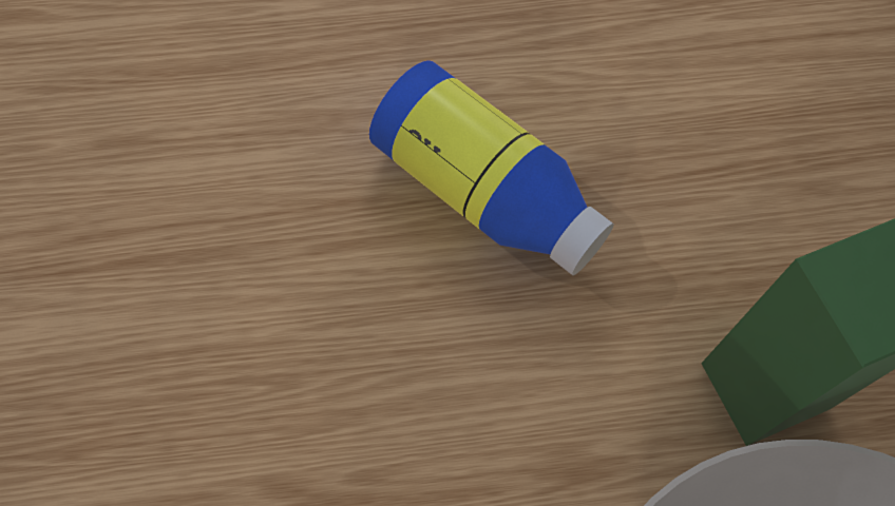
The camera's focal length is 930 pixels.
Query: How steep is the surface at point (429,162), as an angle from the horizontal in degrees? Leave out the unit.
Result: 60
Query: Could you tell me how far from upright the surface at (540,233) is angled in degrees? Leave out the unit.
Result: 31
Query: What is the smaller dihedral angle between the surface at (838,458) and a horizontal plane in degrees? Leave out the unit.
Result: 76
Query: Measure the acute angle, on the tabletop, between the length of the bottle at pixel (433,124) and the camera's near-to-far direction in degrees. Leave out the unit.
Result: 50
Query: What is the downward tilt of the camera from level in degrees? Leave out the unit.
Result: 67
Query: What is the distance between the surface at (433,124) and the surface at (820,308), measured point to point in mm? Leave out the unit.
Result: 189
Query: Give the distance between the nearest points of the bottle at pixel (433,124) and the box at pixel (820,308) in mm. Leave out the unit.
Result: 69
